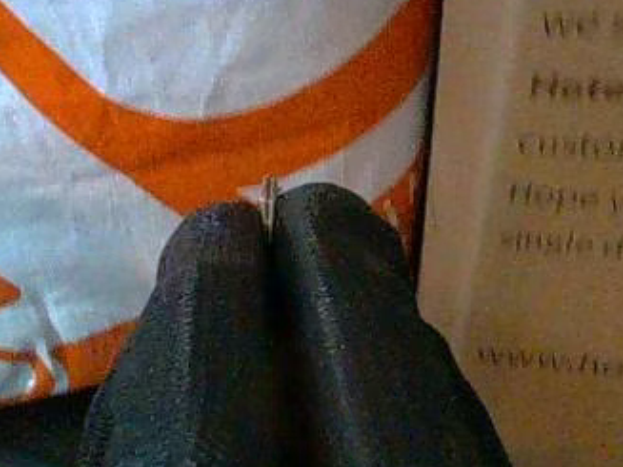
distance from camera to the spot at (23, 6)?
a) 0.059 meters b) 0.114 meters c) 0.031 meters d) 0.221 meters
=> d
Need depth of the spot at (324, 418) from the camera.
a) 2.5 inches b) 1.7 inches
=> a
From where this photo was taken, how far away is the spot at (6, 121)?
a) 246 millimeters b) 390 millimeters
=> a
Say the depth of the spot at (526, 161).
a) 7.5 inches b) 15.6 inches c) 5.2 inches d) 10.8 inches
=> a
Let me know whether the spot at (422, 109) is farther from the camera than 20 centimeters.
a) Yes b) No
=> a
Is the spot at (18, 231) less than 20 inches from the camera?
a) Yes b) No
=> a
